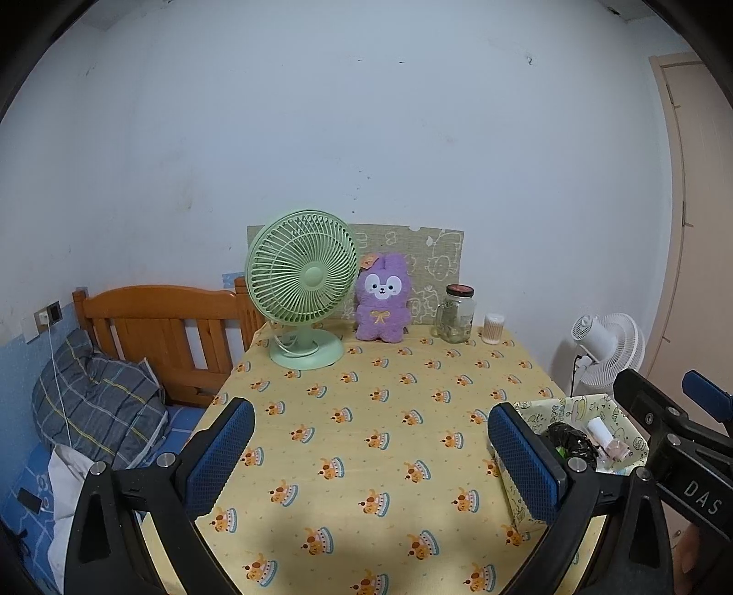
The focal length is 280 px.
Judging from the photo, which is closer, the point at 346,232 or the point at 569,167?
the point at 346,232

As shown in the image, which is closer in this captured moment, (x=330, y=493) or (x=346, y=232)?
(x=330, y=493)

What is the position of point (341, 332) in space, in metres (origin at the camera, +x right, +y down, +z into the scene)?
(-0.073, 0.032, 0.748)

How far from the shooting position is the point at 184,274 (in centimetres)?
72.7

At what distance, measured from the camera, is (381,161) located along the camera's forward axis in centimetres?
64.2

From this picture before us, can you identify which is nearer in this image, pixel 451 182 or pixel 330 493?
pixel 330 493

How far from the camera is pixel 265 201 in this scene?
667 mm

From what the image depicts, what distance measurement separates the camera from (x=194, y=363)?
0.84 meters

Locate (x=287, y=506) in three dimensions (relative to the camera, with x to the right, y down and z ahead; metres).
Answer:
(-0.101, 0.230, 0.281)

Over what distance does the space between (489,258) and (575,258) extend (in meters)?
0.34

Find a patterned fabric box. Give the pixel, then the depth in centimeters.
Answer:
(540,408), 32.2 centimeters

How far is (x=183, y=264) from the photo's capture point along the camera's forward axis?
71.5 centimetres

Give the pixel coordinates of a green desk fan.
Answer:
[304, 286]

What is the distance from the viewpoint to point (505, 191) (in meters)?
0.67

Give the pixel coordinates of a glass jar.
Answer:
(455, 316)

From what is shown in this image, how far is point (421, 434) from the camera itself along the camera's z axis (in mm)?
412

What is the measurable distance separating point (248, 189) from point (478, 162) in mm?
623

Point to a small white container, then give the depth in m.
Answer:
[493,328], 0.694 m

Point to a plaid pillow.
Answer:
[98,398]

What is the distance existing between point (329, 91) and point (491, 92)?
1.492 ft

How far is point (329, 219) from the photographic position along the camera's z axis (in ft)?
1.51

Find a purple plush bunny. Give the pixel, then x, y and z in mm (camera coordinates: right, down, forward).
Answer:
(381, 305), at (29, -36, 679)

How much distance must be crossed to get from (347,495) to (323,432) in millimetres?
122
